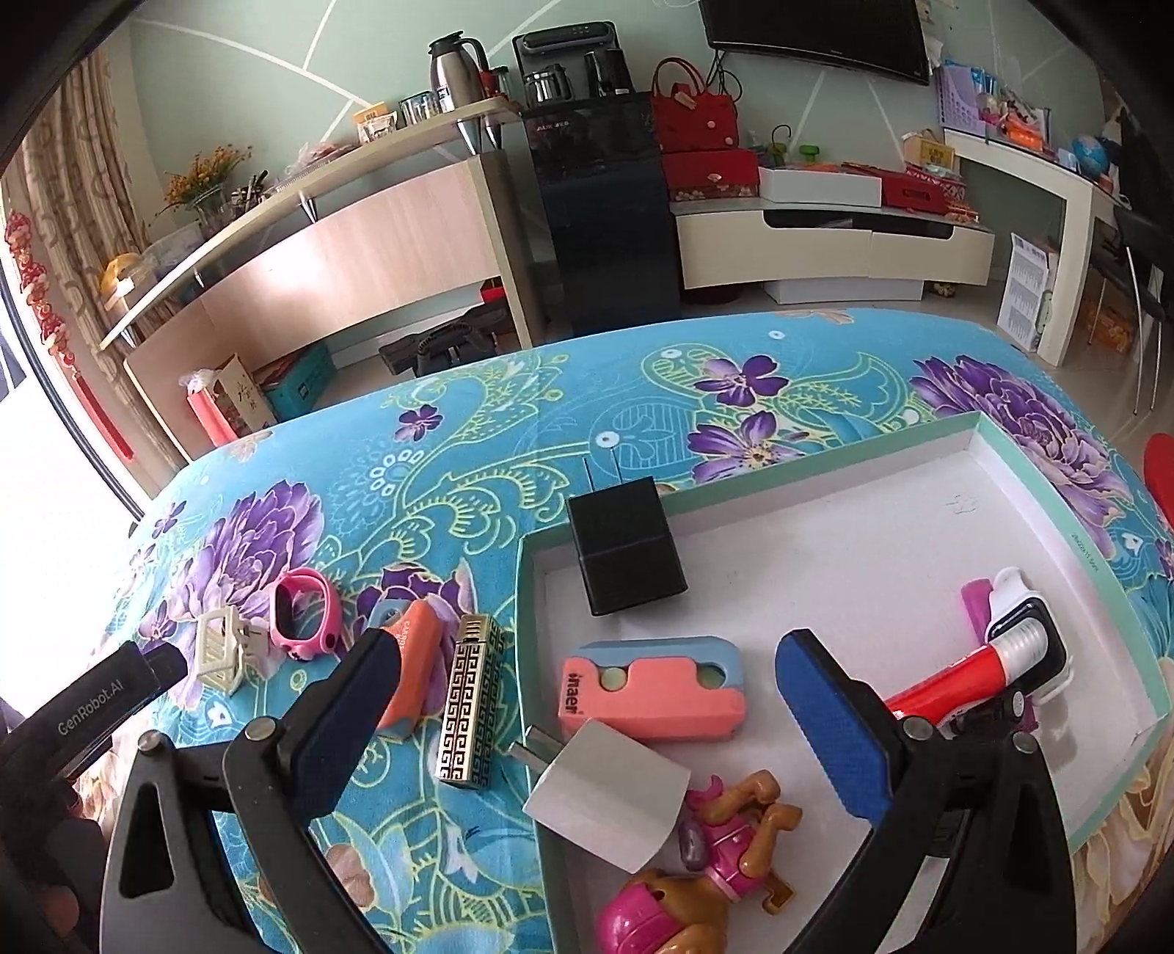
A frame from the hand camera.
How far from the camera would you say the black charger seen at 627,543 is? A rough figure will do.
Roughly 18cm.
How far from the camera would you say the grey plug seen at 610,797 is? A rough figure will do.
Roughly 11cm.
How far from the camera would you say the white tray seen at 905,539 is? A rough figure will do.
Roughly 19cm.
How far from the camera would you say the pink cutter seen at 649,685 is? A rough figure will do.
Roughly 16cm.
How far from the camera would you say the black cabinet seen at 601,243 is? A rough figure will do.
Roughly 105cm.
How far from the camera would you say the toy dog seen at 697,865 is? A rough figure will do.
Roughly 10cm.
